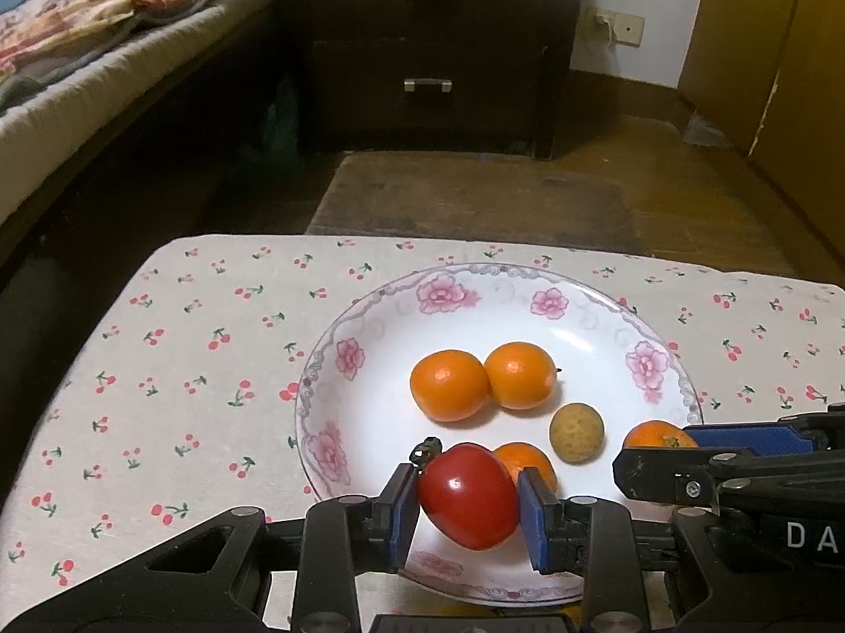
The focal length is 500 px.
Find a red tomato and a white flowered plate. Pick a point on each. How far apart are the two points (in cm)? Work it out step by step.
Red tomato: at (465, 490), depth ~ 14.4 cm
White flowered plate: at (359, 418), depth ~ 22.6 cm
Difference across the image ~ 5.3 cm
Depth difference = 22.6 - 14.4 = 8.2 cm
Distance = sqrt(difference across the image**2 + depth difference**2) = sqrt(5.3**2 + 8.2**2) = 9.8 cm
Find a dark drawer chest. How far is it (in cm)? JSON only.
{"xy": [436, 38], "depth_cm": 78.8}
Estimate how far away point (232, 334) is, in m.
0.27
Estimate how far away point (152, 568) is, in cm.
6.6
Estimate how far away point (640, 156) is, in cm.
110.7
